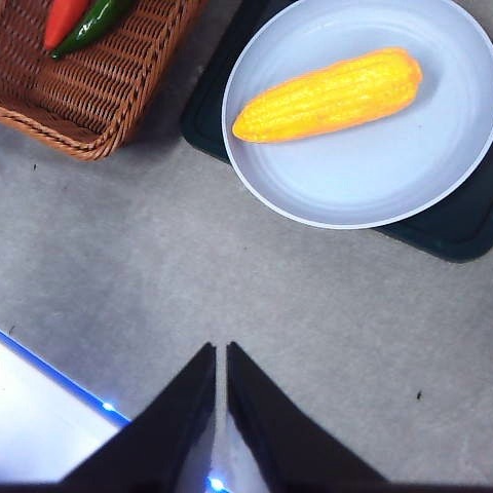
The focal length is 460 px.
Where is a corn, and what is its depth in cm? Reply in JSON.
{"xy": [350, 92], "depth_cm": 32.3}
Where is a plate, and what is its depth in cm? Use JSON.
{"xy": [371, 175], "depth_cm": 34.9}
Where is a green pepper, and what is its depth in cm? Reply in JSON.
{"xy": [81, 38], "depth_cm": 43.2}
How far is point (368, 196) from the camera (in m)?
0.34
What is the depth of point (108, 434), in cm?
37.9
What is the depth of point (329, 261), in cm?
35.3
